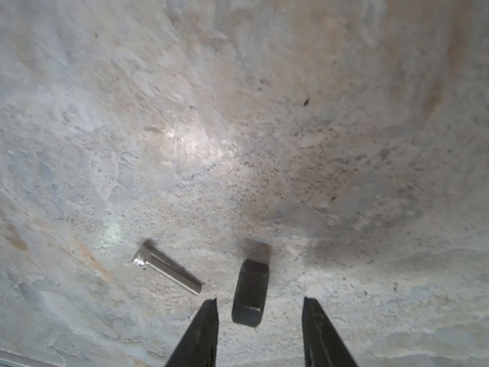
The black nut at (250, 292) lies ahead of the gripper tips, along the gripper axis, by 0.006m.
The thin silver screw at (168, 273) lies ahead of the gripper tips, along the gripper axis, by 0.022m.
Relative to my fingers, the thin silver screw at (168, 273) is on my left.
